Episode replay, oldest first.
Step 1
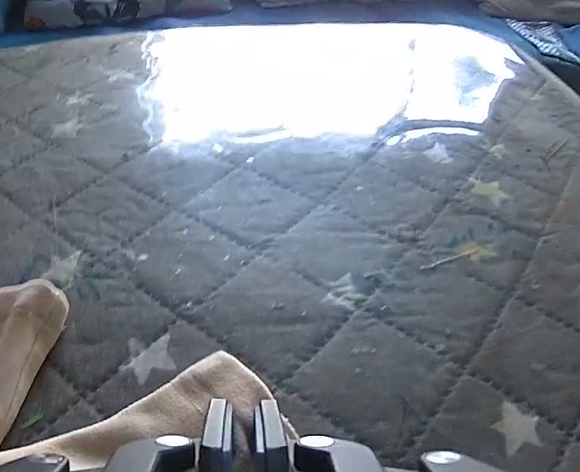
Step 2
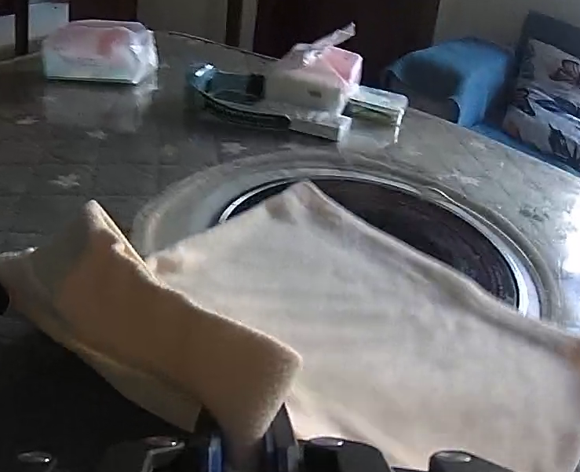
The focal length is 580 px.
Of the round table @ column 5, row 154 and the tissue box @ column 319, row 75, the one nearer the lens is the round table.
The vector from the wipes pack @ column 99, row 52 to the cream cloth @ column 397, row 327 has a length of 49 centimeters.
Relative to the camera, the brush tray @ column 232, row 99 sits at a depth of 63 centimeters.
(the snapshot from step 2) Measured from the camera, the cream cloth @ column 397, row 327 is 35 centimeters away.
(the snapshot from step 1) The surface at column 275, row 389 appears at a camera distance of 21 centimeters.
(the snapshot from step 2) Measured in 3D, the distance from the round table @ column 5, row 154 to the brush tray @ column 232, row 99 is 25 centimeters.
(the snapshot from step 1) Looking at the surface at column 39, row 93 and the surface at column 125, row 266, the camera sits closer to the surface at column 125, row 266.
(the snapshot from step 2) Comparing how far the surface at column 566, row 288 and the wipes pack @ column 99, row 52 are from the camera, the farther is the wipes pack @ column 99, row 52.
